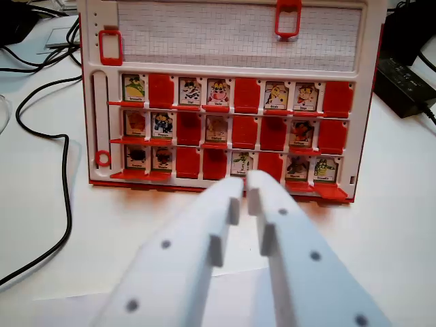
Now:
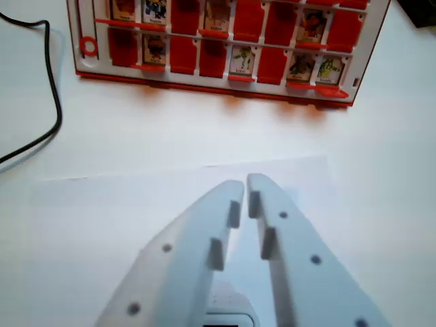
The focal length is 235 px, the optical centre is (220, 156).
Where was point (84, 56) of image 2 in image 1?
[98, 167]
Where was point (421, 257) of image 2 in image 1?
out of view
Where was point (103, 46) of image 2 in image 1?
[116, 158]
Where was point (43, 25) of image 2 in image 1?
[63, 138]
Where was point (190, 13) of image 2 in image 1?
[193, 128]
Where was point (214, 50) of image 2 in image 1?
[215, 157]
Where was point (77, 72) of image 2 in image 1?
[90, 181]
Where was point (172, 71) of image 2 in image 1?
[177, 176]
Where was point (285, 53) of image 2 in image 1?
[281, 156]
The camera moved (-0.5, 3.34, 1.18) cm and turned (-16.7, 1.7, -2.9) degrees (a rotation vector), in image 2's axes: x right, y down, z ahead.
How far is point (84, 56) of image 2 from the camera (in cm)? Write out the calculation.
Match in image 1: (98, 167)
Lens distortion: small
Corrected for the turn = (98, 167) rotated by (16.7, -1.7, 2.9) degrees = (86, 90)
Disparity in y = 90 - 56 = 34 px
Pixels from centre = 90 - 156 = -66 px
Depth = (focal length × move down - pixels from centre × move ahead) / disparity = (235 × 3.34 - (-66) × 1.18) / 34 = (784.9 - (-77.88)) / 34 = 862.78 / 34 = 25.4 cm
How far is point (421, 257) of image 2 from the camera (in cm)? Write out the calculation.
Match in image 1: out of view, so can't triangulate
Estimated depth ≈ 21.1 cm
